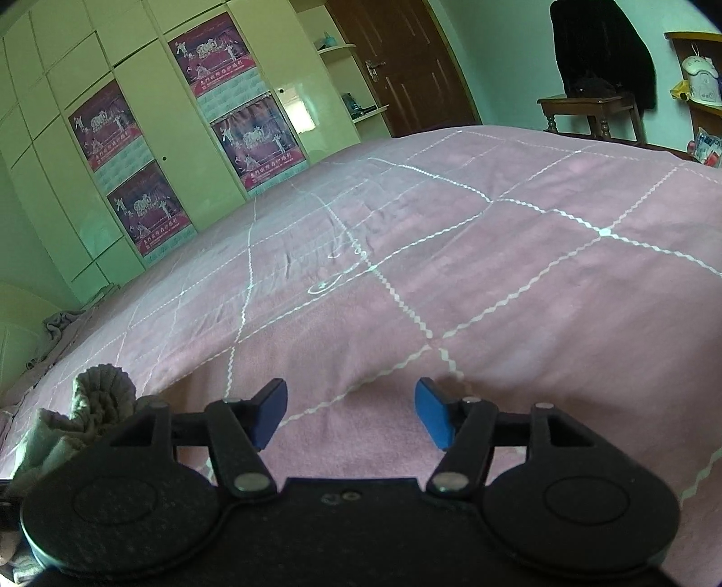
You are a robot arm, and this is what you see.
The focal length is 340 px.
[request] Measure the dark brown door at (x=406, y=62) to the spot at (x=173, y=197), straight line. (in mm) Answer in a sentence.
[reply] The 3D distance between the dark brown door at (x=406, y=62) and the spot at (x=173, y=197) comes to 1963 mm.
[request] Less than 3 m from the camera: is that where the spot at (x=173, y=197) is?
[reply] Yes
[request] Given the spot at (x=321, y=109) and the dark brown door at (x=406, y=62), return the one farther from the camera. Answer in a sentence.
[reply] From the camera's viewpoint, the farther of the spot at (x=321, y=109) and the dark brown door at (x=406, y=62) is the dark brown door at (x=406, y=62).
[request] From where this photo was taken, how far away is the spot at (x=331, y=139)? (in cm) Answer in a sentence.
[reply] In this image, the depth of the spot at (x=331, y=139) is roughly 180.6 cm.
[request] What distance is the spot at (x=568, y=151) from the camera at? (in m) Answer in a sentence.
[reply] From the lens, the spot at (x=568, y=151) is about 0.362 m away.
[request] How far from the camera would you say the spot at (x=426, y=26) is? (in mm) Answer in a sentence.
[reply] From where the picture was taken, the spot at (x=426, y=26) is about 1943 mm away.
